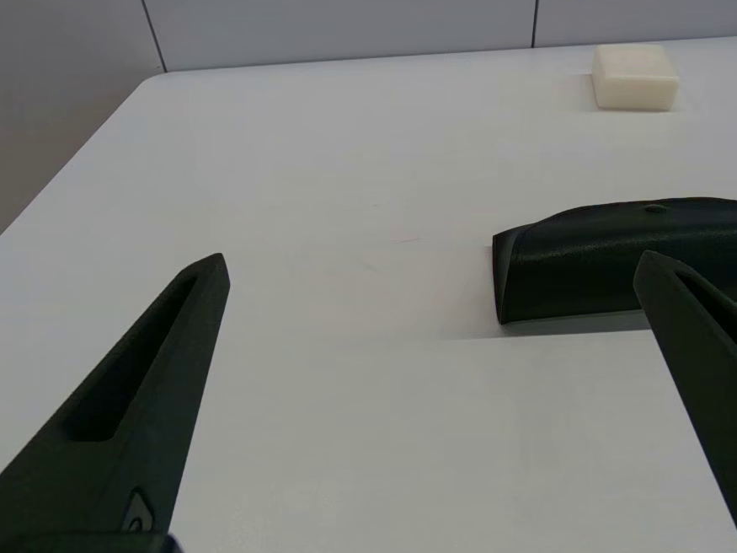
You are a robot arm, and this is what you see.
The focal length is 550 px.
Depth to the spot at pixel (x=706, y=190), please.
A. 0.344 metres B. 1.225 metres C. 0.649 metres
A.
Depth to the spot at pixel (x=462, y=474), please.
A. 0.112 metres B. 0.211 metres C. 0.059 metres D. 0.031 metres
B.
Depth to the spot at pixel (x=144, y=284), please.
A. 0.497 metres B. 0.326 metres
B.
